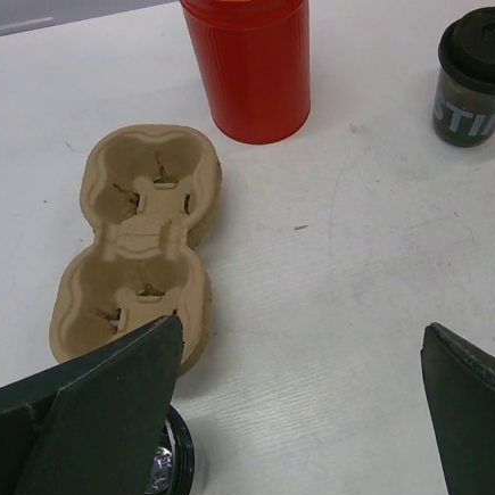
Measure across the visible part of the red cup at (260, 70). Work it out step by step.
True size: about 9.8 cm
Opposite edges: (200, 72), (309, 70)
Apparent size = sqrt((309 - 200)^2 + (72 - 70)^2) = 109 px
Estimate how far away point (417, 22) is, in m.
0.527
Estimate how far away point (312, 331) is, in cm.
37.4
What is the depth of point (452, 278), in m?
0.393
